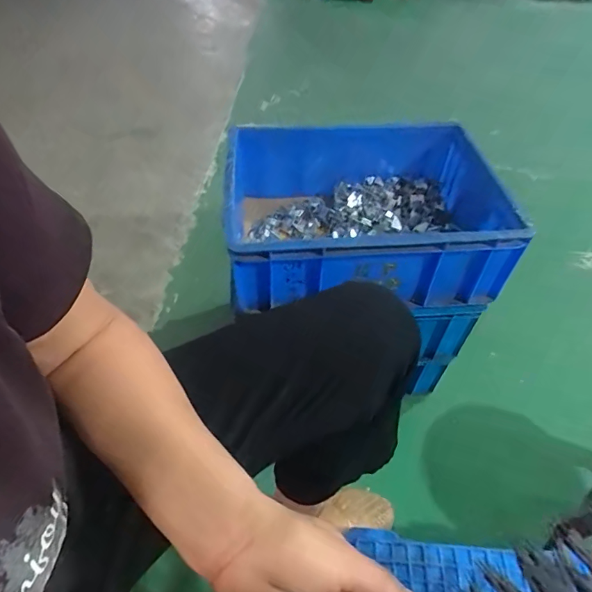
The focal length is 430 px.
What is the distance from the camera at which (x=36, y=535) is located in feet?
0.683

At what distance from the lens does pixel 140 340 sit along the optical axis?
355mm

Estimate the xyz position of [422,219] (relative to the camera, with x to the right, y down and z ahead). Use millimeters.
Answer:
(216, -130, 737)

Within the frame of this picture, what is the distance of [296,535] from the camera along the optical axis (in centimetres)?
25.2

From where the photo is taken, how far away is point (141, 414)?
0.295 m

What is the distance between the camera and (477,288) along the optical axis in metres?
0.633

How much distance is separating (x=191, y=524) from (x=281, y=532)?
5.6cm

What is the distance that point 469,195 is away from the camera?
76.9 cm

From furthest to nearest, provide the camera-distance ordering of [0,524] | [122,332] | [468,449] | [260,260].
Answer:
[468,449]
[260,260]
[122,332]
[0,524]

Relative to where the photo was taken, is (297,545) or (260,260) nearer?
(297,545)

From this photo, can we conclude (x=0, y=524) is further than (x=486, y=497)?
No

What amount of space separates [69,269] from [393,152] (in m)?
0.647

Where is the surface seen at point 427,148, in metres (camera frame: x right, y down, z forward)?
(0.226, -0.253, 0.737)

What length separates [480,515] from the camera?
85.2cm

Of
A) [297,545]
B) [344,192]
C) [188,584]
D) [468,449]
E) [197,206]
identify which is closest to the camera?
[297,545]

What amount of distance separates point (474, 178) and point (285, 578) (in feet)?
2.297

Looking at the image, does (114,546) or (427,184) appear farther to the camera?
(427,184)

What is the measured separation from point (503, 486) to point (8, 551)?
35.44 inches

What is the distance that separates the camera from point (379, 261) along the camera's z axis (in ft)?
1.904

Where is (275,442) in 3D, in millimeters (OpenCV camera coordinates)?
(-23, 162, 477)

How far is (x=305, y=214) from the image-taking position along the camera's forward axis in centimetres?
80.2

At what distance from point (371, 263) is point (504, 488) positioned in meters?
0.595

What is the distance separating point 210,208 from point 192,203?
111mm
